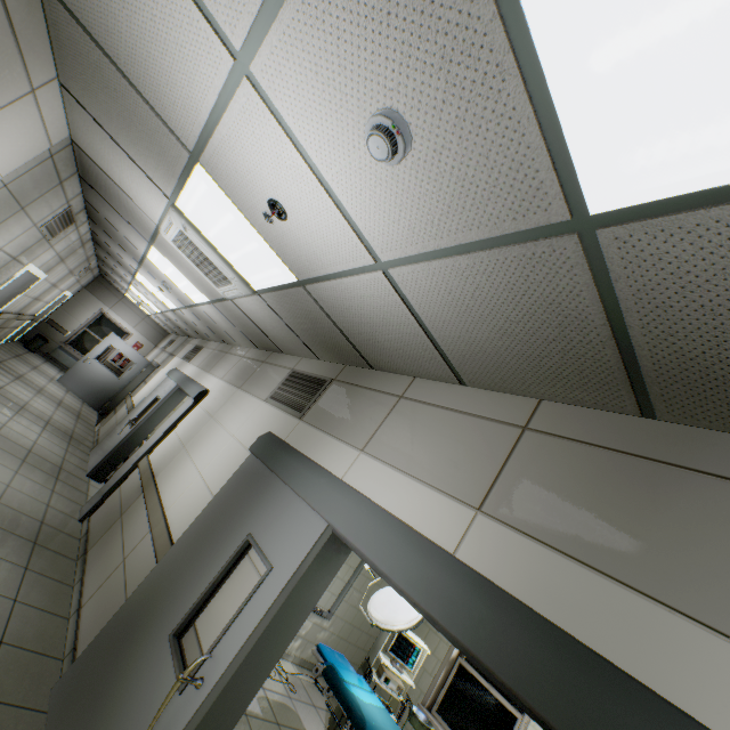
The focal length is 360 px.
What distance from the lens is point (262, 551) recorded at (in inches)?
92.0

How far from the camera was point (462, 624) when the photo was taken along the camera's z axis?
1.35 metres

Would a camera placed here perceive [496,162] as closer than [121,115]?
Yes

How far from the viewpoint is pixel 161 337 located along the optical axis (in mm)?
14516

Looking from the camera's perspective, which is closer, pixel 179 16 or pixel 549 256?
pixel 549 256

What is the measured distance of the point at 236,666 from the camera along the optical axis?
1.92 metres

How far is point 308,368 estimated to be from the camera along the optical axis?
4.09 m

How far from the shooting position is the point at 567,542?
145 centimetres

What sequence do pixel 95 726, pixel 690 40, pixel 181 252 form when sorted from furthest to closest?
pixel 181 252, pixel 95 726, pixel 690 40

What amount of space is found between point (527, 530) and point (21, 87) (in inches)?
158

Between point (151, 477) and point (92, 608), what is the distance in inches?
59.3

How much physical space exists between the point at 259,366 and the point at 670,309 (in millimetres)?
4707

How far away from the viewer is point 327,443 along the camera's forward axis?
2.88m

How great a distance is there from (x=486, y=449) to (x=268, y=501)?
64.2 inches

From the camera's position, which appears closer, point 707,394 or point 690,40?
point 690,40

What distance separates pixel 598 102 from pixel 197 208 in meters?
2.77

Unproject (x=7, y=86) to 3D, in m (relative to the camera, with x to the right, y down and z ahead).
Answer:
(-2.28, -1.78, 2.33)

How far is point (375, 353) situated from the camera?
2873 millimetres

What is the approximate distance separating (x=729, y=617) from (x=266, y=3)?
2.38 metres

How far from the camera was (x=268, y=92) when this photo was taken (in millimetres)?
1468

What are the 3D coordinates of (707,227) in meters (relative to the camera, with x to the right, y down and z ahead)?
(0.86, -0.34, 0.91)

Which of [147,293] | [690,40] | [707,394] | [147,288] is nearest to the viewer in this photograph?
[690,40]

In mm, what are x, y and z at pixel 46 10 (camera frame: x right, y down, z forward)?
(-1752, -1946, 2006)
